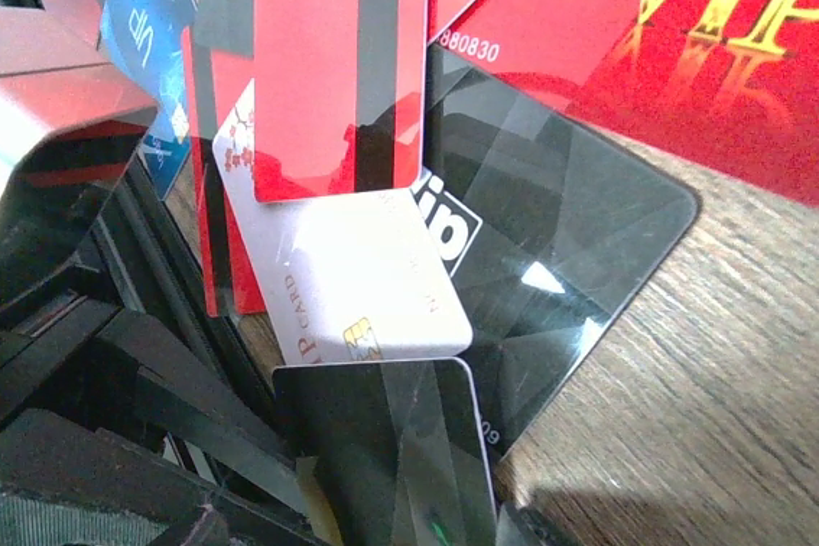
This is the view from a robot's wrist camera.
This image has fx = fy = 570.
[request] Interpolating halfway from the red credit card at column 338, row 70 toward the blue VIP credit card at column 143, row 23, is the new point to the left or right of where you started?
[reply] left
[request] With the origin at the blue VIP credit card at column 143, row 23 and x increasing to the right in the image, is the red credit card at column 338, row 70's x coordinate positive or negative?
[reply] positive
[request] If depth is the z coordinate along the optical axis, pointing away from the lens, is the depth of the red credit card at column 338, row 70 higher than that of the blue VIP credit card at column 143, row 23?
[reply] no
